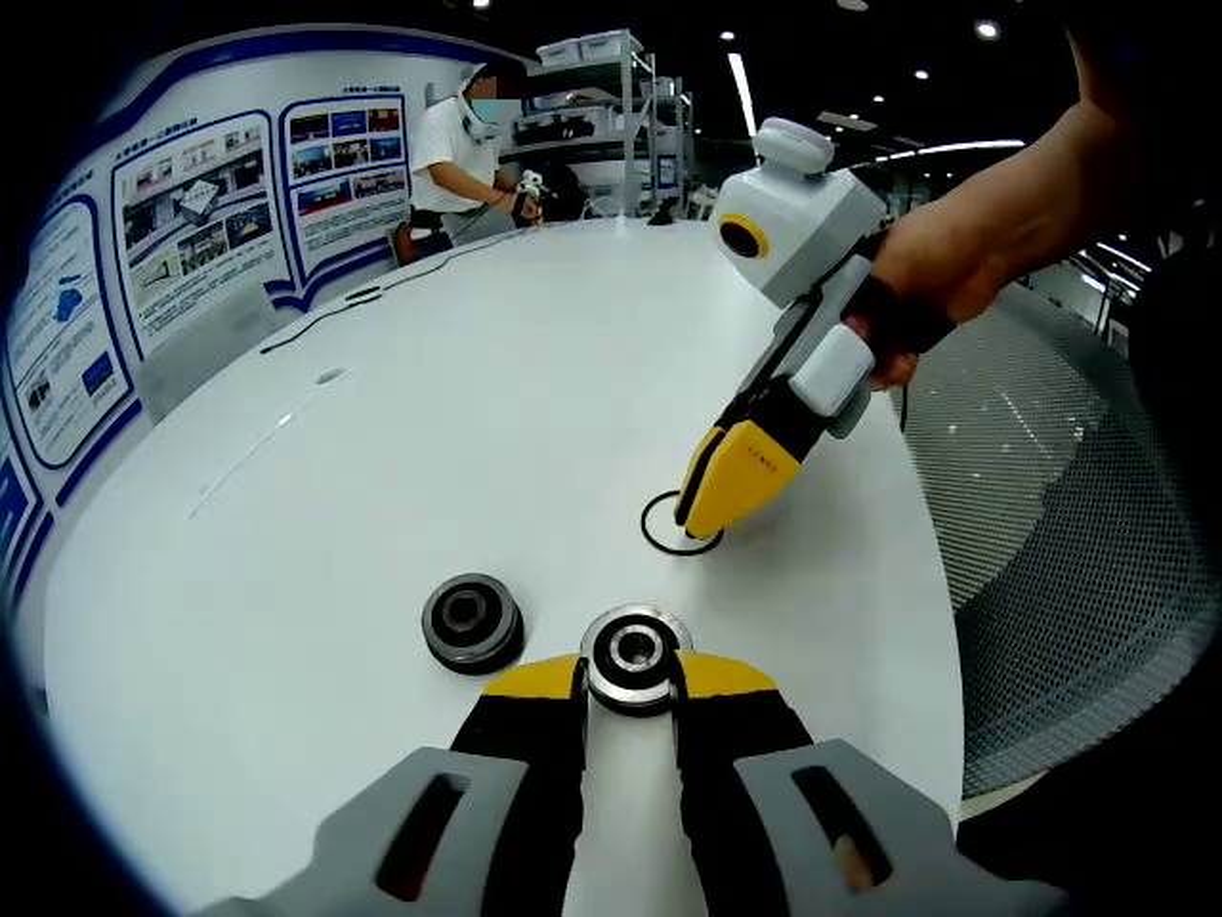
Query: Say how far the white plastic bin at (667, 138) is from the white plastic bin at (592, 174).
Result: roughly 1134 millimetres
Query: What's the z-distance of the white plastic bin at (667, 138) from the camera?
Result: Depth: 2557 millimetres.
